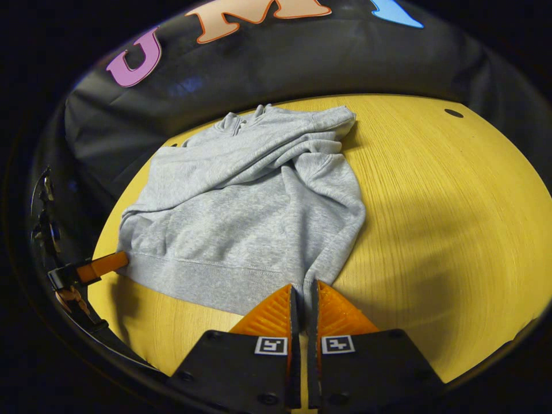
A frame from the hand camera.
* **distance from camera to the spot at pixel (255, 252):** 17.1 cm.
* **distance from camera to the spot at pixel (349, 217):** 16.7 cm.
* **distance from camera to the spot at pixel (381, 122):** 27.2 cm.
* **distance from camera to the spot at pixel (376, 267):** 13.2 cm.
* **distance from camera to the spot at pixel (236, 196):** 22.4 cm.
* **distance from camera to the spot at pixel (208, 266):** 17.3 cm.
